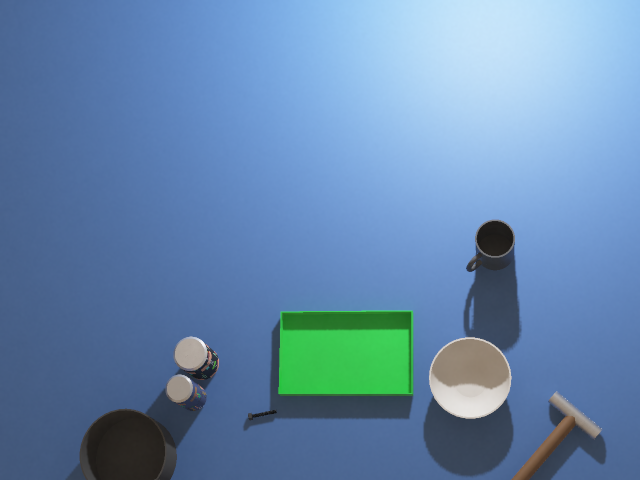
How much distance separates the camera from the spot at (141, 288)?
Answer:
Around 8.9 ft.
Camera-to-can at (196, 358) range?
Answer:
Around 8.3 ft.
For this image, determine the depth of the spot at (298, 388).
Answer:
Around 8.6 ft.
